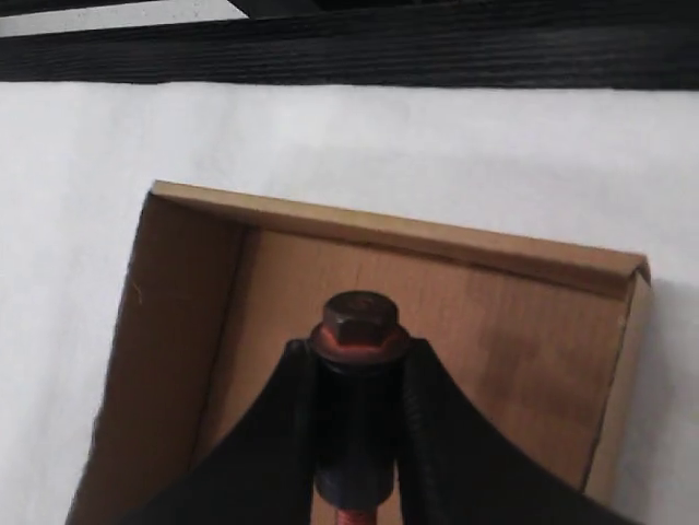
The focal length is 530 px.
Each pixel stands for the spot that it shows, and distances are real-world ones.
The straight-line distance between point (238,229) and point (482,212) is 91 mm.
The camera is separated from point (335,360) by 97 mm.
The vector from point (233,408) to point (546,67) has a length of 160 mm.
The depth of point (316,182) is 194 mm.
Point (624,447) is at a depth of 140 mm.
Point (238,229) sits 202 mm from the camera.
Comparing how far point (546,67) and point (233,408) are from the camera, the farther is point (233,408).
